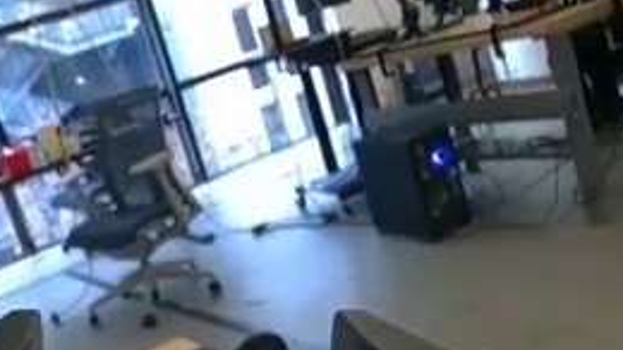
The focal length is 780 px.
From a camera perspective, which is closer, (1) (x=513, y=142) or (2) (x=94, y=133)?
(2) (x=94, y=133)

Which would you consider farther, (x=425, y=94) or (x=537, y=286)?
(x=425, y=94)

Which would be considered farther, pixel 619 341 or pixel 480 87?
pixel 480 87

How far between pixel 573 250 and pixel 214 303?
5.133 ft

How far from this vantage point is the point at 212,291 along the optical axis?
394.8 centimetres

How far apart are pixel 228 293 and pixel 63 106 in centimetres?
178.1

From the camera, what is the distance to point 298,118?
5.44 metres

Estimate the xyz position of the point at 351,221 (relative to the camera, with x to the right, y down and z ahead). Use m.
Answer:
(0.192, 0.261, 4.498)

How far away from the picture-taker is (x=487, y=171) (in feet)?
14.17

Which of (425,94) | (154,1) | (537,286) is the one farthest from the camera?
(154,1)

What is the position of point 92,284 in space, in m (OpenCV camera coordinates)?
(-1.281, 0.637, 4.417)

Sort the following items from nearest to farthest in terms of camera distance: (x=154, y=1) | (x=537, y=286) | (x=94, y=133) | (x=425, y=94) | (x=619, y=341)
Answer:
(x=619, y=341)
(x=537, y=286)
(x=94, y=133)
(x=425, y=94)
(x=154, y=1)

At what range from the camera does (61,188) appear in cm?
420.8

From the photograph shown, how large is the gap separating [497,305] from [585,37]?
56.69 inches

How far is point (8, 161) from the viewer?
399.3 cm

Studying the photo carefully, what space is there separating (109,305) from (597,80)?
8.526 feet

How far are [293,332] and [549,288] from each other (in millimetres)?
943

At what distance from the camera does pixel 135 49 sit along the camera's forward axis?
495.6 cm

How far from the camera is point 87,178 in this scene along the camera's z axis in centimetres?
402.6

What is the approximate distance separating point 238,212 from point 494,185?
1.58 m

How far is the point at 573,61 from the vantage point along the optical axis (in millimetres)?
3540

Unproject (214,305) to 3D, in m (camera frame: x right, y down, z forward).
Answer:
(-0.473, 0.626, 3.734)

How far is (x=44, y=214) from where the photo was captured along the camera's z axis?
4.43 metres
